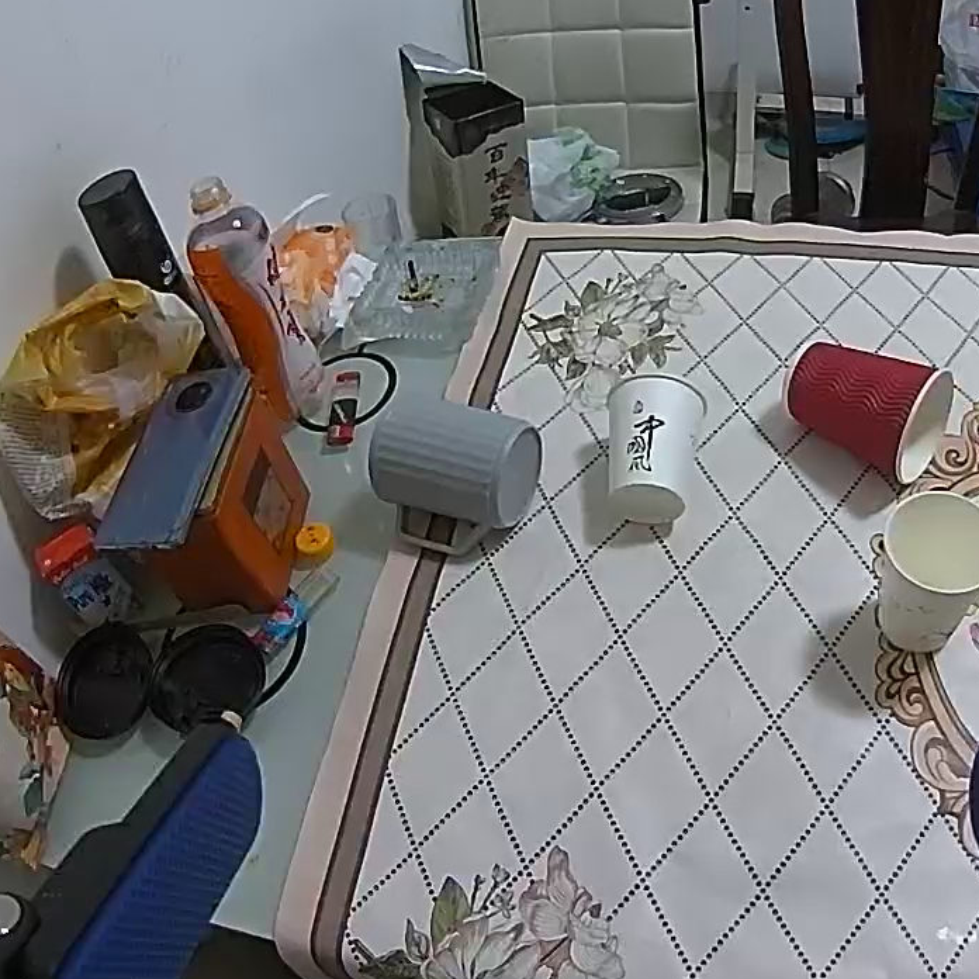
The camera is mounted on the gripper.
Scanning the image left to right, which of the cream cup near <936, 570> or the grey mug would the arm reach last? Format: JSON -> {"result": "the cream cup"}
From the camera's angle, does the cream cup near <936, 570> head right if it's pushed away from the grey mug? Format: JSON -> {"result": "yes"}
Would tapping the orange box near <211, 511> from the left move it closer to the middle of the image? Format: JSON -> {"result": "yes"}
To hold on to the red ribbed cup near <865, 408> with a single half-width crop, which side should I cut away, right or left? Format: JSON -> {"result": "left"}
